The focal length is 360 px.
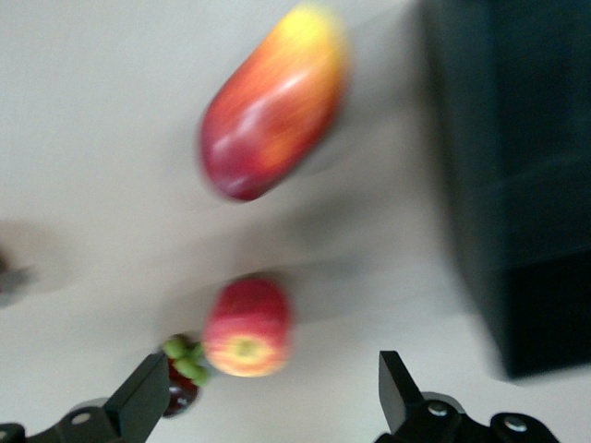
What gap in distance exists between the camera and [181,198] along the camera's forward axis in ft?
0.906

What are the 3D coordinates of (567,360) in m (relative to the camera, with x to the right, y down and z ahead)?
(0.168, 0.084, 0.222)

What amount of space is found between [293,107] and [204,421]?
1.202 ft

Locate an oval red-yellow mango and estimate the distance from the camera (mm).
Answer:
(272, 105), 190 mm

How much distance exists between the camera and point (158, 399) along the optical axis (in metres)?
0.139

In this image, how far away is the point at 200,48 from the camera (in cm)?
22.8

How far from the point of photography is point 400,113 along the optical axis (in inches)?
9.70

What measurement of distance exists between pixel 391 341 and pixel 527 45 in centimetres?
26.2

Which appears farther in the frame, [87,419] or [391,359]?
[391,359]

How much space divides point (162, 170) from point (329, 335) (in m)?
0.209

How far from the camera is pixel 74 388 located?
0.376 metres

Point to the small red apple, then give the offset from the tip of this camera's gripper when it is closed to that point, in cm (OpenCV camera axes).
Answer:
(247, 327), offset (-2.6, 1.1, 9.2)

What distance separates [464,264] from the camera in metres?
0.255

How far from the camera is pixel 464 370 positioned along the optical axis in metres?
0.361

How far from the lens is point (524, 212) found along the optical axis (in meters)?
0.278

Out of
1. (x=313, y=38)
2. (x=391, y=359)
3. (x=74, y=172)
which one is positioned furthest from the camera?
(x=74, y=172)

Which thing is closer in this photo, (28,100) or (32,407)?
(28,100)

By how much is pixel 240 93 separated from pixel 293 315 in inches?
8.17

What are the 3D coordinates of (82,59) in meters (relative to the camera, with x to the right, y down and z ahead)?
(-0.140, -0.108, 0.230)
